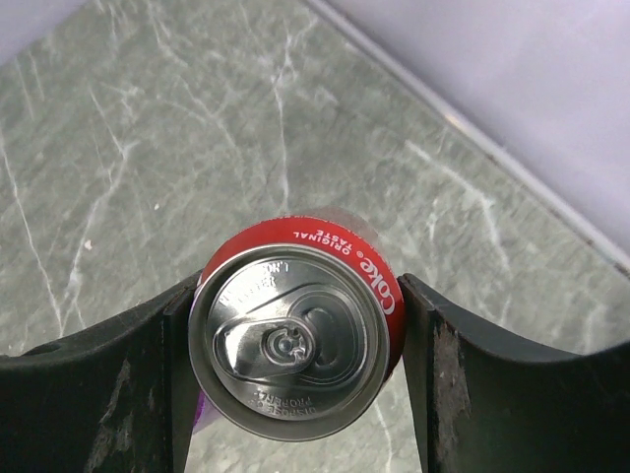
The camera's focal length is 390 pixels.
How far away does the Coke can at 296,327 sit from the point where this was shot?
approximately 10.9 centimeters
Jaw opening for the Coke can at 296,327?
approximately 6.4 centimeters
